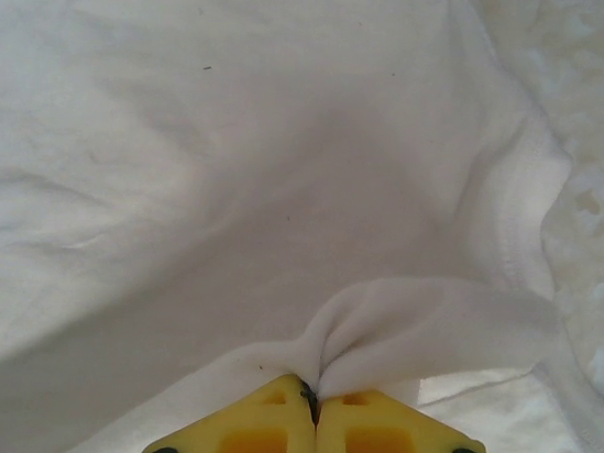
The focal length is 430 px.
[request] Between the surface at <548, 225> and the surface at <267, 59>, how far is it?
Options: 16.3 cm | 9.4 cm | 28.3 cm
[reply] 16.3 cm
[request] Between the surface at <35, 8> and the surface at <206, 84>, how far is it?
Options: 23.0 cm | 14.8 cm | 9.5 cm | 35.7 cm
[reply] 9.5 cm
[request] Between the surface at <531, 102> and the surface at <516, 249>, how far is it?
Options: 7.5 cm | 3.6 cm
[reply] 7.5 cm
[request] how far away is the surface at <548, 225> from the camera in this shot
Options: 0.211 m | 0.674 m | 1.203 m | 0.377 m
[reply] 0.211 m
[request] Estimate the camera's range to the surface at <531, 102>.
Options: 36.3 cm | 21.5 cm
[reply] 21.5 cm
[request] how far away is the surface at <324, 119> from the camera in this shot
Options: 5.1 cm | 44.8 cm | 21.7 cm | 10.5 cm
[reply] 21.7 cm
